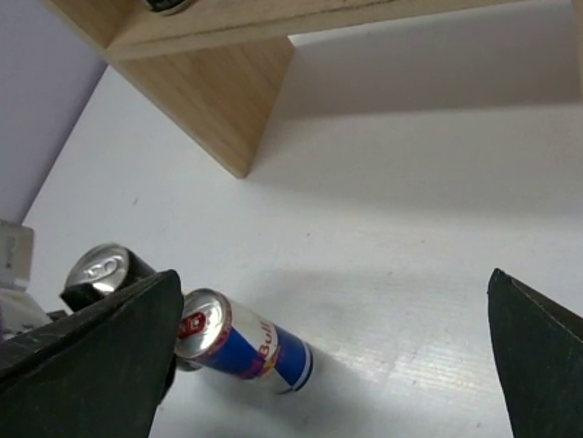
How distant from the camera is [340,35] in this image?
667 mm

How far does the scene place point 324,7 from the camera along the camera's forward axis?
13.87 inches

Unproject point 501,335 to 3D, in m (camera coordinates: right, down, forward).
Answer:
(0.053, 0.029, 0.130)

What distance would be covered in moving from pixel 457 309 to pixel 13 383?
0.40 metres

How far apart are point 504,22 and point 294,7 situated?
289 millimetres

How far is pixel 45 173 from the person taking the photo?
0.87m

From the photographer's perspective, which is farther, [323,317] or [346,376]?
[323,317]

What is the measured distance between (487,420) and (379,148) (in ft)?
0.93

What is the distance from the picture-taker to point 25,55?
0.83 meters

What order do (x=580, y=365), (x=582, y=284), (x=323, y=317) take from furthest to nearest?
(x=323, y=317) > (x=582, y=284) > (x=580, y=365)

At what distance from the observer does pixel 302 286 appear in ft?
1.72

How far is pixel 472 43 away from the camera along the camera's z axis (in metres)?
0.55

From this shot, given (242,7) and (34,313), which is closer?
(34,313)

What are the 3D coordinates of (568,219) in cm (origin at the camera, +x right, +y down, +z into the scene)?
(22.7, 0.0, 41.8)

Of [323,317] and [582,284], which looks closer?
[582,284]

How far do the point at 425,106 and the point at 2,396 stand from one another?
1.702 feet

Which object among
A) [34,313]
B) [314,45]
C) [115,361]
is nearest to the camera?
[115,361]

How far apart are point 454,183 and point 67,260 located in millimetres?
511

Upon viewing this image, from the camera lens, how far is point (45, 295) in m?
0.72

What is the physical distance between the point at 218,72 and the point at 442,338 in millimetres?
361

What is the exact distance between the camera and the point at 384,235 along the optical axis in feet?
1.65

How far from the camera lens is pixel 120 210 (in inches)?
28.62

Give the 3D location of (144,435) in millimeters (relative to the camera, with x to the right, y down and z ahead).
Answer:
(-34, 51, 129)
